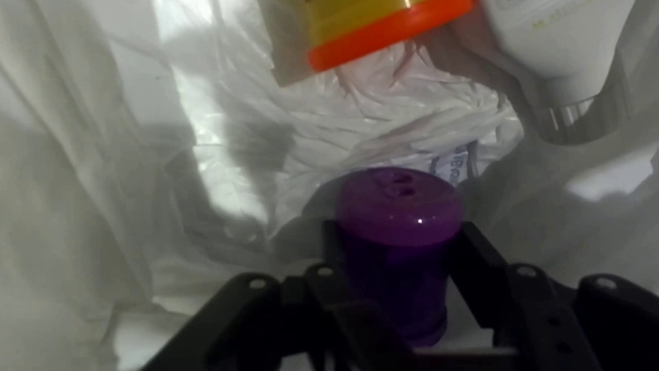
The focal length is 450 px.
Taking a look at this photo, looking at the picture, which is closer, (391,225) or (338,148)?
(391,225)

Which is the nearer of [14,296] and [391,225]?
[391,225]

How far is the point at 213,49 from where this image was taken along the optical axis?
153 millimetres

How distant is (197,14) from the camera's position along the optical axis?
0.487 ft

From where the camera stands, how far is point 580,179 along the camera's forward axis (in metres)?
0.166

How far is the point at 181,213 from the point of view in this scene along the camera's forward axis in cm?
17.2

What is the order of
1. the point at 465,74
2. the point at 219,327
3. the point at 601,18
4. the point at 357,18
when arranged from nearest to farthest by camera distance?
1. the point at 219,327
2. the point at 357,18
3. the point at 601,18
4. the point at 465,74

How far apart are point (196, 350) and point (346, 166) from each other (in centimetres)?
9.6

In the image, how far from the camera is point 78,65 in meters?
0.150

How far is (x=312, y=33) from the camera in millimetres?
132

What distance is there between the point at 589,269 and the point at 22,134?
0.688 ft

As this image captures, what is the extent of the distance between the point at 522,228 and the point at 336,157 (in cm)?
7.8

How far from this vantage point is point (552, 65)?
14.6 centimetres

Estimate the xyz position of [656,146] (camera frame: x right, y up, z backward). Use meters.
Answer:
(0.110, 0.013, -0.155)

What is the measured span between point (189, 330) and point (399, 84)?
111 millimetres

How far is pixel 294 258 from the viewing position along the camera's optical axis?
0.184 metres

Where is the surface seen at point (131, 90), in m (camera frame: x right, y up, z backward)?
(-0.068, 0.032, -0.152)

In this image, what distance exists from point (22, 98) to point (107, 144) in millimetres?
31

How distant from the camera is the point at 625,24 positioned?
161mm

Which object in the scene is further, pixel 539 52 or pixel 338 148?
pixel 338 148

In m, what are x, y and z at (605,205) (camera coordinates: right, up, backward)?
(0.097, -0.007, -0.162)

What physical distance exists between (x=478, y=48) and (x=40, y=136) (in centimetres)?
15.7

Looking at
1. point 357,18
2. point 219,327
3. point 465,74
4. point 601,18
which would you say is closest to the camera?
point 219,327
